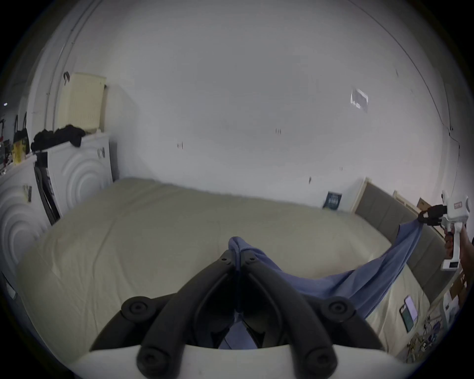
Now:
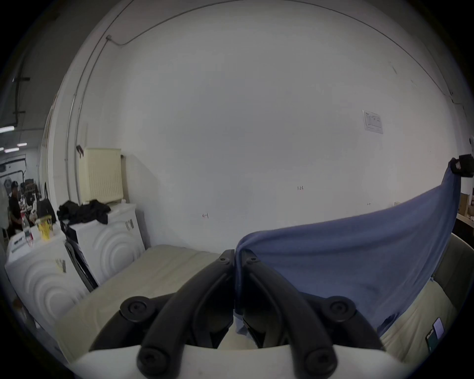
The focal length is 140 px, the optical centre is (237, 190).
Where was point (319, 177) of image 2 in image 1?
[295, 126]
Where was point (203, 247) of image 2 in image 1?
[172, 179]
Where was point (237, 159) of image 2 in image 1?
[221, 93]
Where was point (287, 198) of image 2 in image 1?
[262, 138]
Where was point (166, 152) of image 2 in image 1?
[152, 81]
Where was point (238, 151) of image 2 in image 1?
[223, 86]
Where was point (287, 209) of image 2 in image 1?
[261, 148]
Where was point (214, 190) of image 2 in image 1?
[192, 119]
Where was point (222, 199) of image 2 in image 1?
[198, 129]
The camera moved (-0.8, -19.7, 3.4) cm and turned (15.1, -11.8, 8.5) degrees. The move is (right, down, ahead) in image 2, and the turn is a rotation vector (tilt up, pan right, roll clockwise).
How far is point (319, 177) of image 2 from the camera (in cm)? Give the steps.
Same point in image 1: (295, 126)
Lens distortion: too large to triangulate
Depth by eye ~ 79.8 cm
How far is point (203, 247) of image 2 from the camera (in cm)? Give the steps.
Same point in image 1: (172, 179)
Lens distortion: too large to triangulate
Depth by eye ~ 101.4 cm
